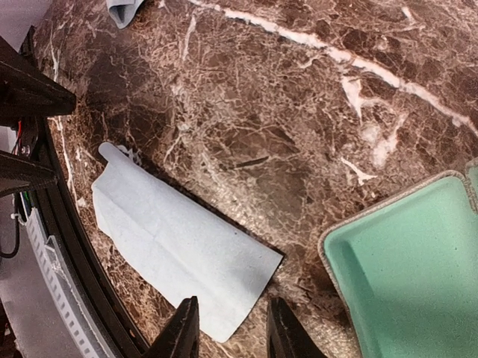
Prompt: How big is the gap between the gripper tips and the light-blue cloth at pixel column 122, row 10? No need to be exact.
Response: 229 mm

